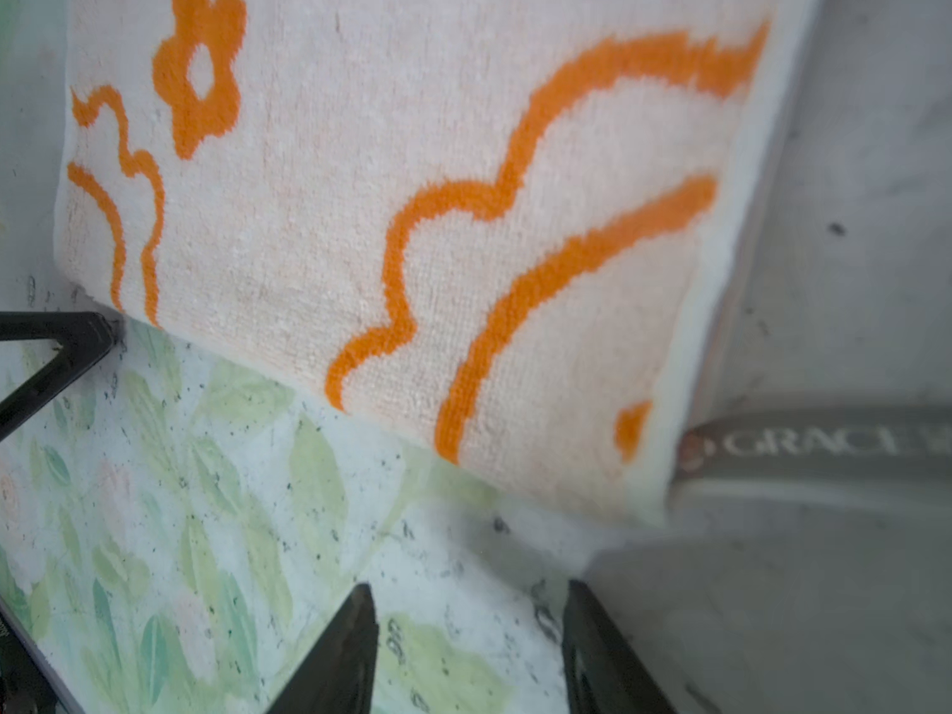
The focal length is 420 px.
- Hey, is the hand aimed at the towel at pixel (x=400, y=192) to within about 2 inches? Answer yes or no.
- no
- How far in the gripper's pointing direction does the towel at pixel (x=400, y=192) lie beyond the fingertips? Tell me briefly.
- Roughly 1.7 inches ahead of the tips.
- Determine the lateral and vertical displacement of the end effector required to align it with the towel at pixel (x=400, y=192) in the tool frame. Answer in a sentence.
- It's 0.6 inches to the left and 3.0 inches up.
